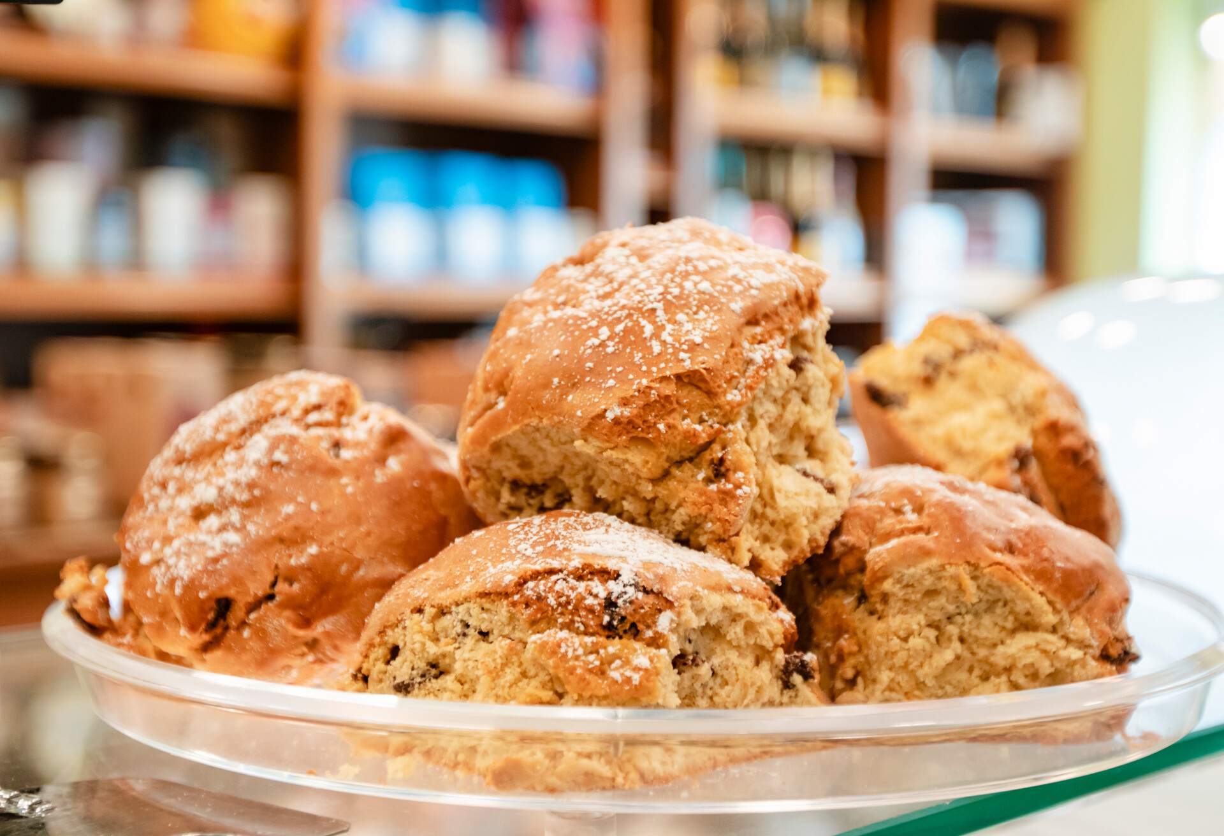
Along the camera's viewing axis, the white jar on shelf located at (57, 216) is 2.15 meters out.
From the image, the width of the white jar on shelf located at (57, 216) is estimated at 0.08 meters.
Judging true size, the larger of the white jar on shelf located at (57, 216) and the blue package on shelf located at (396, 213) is the blue package on shelf.
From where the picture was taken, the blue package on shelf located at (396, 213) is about 2.42 meters away.
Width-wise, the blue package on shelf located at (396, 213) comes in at 0.10 meters.
